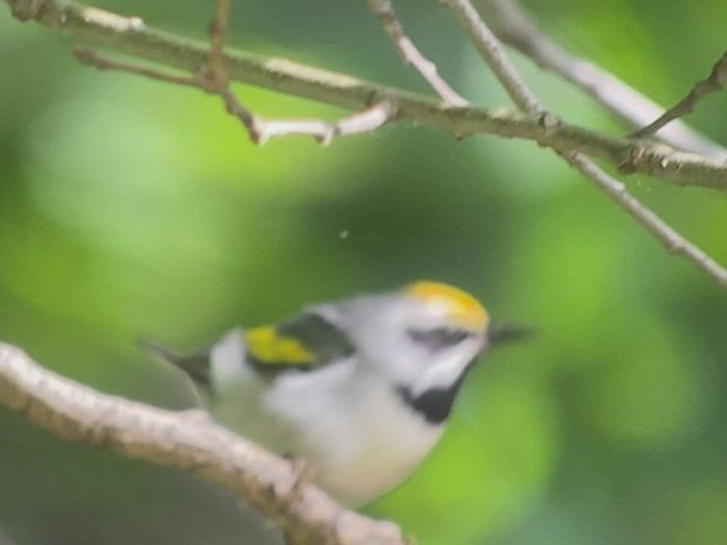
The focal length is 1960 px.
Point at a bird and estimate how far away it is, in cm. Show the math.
Position in the image: (349, 383)
Endpoints: (206, 407), (524, 335)
Apparent size = √((524 − 206)² + (407 − 335)²) = 326 px
Physical size ≈ 9.4 cm
Depth = focal length × physical size / apparent size = 1960 × 9.4 / 326 = 56.5 cm
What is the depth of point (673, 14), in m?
0.689
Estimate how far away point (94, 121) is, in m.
0.677
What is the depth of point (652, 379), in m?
0.722
